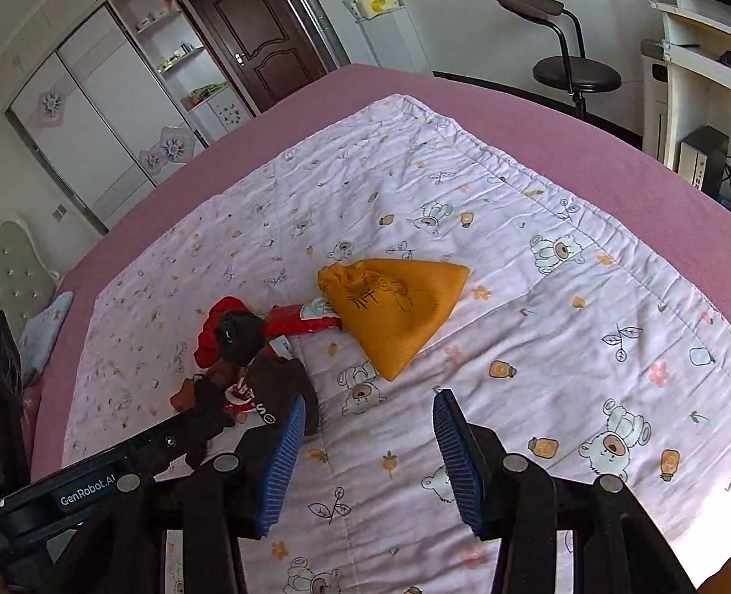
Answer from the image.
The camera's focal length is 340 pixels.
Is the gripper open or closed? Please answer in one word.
Open

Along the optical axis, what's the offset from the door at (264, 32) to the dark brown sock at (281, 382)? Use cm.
-254.2 cm.

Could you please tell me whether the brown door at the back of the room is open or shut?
It looks shut

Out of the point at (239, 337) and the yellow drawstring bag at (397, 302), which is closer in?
The yellow drawstring bag.

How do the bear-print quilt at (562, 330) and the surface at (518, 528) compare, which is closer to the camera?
The surface at (518, 528).

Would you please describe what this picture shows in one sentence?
A black gripper is held over a bed covered with a white bear-print quilt, on which lie an orange cloth and a small pile of red, black and brown items, with a wardrobe, a door and a black chair in the background.

